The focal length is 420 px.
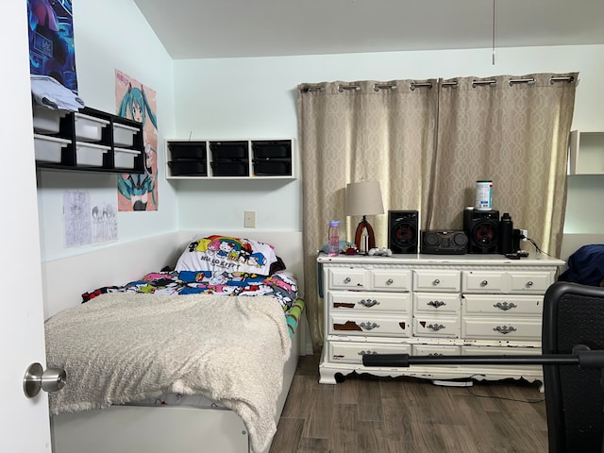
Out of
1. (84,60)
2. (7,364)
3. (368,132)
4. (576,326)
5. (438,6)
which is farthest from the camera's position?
(368,132)

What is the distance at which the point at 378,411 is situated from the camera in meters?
2.33

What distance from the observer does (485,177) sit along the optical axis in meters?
2.94

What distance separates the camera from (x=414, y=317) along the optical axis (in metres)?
2.59

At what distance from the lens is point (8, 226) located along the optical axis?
663mm

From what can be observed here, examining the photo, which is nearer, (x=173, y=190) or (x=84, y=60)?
(x=84, y=60)

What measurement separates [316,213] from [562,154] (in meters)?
1.75

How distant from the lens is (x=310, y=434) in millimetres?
2104

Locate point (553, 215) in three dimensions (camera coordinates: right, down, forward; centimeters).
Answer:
(175, -8, 289)

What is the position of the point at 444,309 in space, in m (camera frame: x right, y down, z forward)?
(0.88, 0.51, 2.57)

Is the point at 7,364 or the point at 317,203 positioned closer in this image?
the point at 7,364

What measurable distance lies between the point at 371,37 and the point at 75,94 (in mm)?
1992

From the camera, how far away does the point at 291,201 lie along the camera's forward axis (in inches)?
126

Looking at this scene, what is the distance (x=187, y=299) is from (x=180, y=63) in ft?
6.53

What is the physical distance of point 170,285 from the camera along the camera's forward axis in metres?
2.51

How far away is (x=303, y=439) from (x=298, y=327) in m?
0.93

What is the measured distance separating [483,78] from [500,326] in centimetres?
167

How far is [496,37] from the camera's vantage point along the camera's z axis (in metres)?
2.81

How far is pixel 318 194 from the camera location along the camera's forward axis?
310cm

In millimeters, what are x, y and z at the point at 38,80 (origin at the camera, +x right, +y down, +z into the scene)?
(-893, -494, 1406)

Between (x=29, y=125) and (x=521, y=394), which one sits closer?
(x=29, y=125)

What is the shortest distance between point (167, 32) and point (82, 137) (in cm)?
145

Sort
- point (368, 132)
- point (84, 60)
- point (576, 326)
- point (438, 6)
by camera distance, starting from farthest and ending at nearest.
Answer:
point (368, 132) > point (438, 6) > point (84, 60) > point (576, 326)
